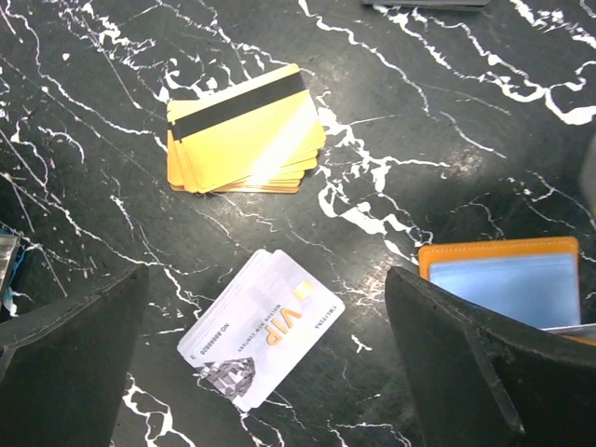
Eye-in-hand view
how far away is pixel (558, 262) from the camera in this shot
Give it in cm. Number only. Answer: 26.6
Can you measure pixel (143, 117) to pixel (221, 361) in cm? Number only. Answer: 17.1
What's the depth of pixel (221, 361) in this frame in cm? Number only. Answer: 24.8
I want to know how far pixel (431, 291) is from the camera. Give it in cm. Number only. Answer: 11.5
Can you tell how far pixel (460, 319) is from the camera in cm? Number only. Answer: 9.5
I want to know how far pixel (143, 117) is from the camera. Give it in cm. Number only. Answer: 27.0
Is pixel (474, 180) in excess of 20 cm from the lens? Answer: Yes.
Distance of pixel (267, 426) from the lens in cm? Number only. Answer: 26.9
